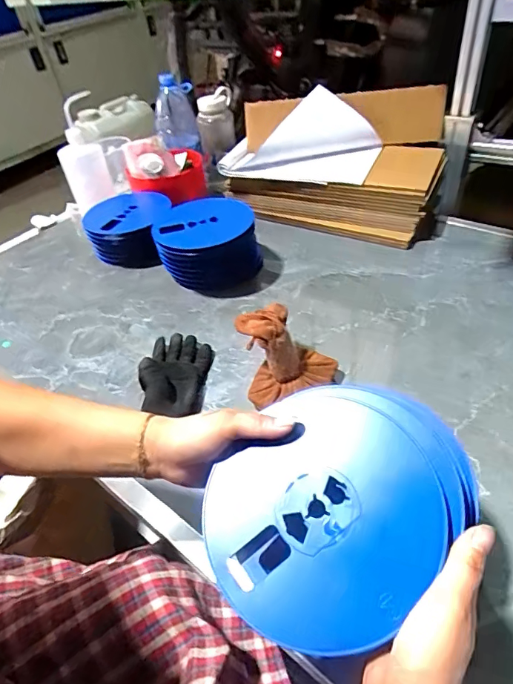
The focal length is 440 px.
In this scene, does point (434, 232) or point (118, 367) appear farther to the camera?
point (434, 232)

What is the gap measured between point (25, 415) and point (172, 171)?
809mm

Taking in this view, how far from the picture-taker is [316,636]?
29.5cm

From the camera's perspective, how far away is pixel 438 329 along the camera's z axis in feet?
2.166

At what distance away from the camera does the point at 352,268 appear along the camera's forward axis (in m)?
0.787

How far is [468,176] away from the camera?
3.263 feet

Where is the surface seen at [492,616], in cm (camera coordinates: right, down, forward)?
(20.7, 24.1, 38.5)

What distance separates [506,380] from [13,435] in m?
0.566

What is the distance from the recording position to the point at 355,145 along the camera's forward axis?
3.008 feet

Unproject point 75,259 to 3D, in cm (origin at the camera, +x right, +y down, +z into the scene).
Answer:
(-38.3, -17.5, 92.8)

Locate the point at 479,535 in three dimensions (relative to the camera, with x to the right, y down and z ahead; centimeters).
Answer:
(14.7, 12.7, 29.0)

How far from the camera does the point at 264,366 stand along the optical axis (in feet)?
1.968

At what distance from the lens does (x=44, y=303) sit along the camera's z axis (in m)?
0.814

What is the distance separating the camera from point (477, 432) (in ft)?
1.714

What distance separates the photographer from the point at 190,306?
76.1 cm

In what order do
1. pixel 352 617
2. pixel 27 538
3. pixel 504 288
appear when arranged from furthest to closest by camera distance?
pixel 504 288 > pixel 27 538 > pixel 352 617

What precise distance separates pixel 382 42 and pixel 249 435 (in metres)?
1.468

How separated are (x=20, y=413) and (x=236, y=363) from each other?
0.321m

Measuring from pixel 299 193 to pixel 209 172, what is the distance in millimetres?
307

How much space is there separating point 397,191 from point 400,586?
674 millimetres

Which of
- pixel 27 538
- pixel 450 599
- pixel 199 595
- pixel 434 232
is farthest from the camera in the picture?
pixel 434 232

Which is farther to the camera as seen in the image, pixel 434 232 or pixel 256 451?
pixel 434 232

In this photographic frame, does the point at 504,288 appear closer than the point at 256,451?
No
